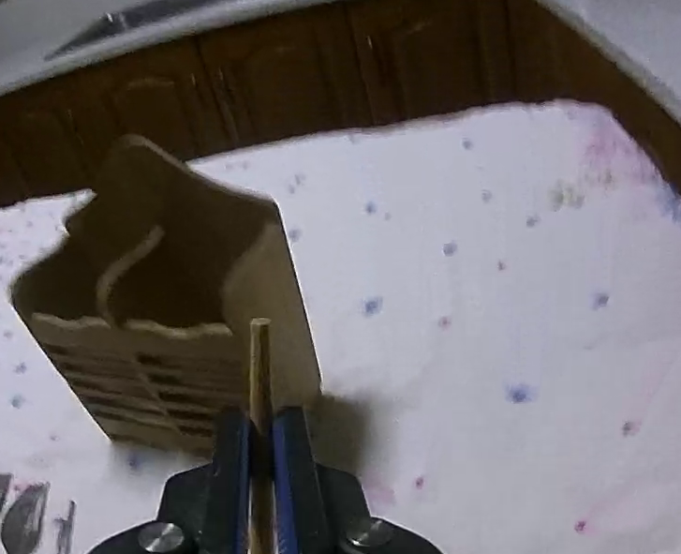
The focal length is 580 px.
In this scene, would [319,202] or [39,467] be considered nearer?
[39,467]

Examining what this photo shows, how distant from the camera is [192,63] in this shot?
4.212ft

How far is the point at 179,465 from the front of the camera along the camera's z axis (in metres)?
0.35

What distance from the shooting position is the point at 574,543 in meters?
0.26

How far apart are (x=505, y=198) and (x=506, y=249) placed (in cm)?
7.0

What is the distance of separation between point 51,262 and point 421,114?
117.7 centimetres

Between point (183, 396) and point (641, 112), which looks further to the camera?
point (641, 112)

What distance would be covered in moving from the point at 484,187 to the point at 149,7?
4.733 feet

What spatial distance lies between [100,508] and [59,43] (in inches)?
64.85

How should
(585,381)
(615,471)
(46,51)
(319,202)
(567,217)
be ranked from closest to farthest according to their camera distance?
(615,471) → (585,381) → (567,217) → (319,202) → (46,51)

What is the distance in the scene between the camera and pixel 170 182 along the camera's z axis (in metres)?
0.30

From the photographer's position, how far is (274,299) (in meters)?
0.29

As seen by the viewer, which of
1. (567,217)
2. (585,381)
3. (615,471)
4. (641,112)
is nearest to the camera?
(615,471)

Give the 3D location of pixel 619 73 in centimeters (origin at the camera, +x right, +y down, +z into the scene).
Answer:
(36.9, -25.6, 65.3)

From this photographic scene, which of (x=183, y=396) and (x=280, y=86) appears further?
(x=280, y=86)

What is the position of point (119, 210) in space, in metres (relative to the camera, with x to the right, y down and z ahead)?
(-0.128, -0.039, 0.317)

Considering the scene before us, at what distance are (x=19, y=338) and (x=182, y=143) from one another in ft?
3.36

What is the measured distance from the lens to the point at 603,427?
0.31 m

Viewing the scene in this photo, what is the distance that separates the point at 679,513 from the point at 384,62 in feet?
3.95

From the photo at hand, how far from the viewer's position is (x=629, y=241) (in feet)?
1.40

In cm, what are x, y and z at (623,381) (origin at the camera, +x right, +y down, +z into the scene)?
(18.3, 6.5, 33.4)

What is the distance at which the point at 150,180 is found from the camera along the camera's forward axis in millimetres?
301

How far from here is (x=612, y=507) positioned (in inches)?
10.77
